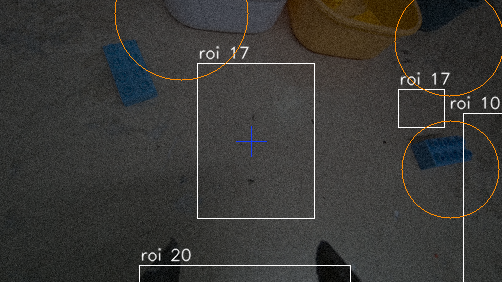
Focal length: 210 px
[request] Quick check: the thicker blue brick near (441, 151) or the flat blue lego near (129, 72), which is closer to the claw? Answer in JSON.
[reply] {"value": "flat blue lego"}
